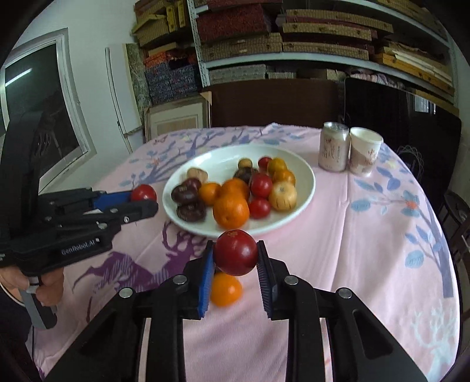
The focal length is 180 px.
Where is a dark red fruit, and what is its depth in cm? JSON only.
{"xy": [235, 253], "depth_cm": 10.8}
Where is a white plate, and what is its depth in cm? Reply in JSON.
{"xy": [296, 167], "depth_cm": 31.5}
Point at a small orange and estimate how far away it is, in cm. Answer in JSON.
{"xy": [225, 289], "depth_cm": 15.9}
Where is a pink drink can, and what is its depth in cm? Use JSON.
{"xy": [334, 147], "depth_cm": 30.0}
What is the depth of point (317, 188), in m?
0.30
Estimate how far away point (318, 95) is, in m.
0.85
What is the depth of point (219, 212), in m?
0.23
